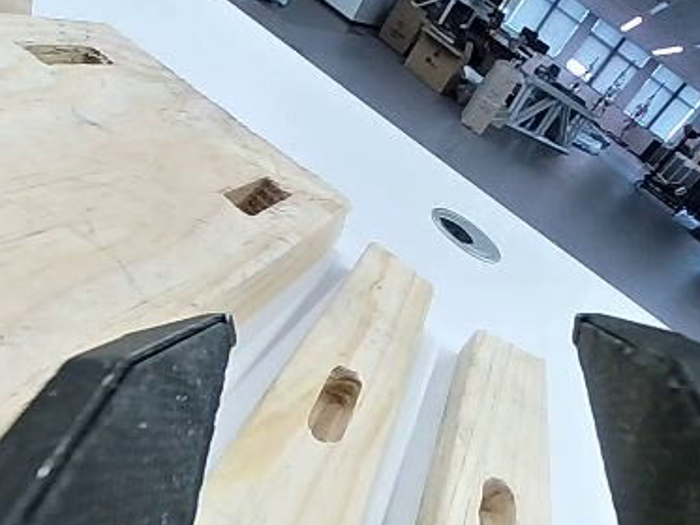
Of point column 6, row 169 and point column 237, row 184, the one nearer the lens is point column 6, row 169.
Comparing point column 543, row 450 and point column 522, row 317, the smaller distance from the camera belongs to point column 543, row 450.
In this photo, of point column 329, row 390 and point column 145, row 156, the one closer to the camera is point column 329, row 390.
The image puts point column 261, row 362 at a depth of 18.5 cm.
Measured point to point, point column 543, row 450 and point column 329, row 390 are 7.8 cm apart.
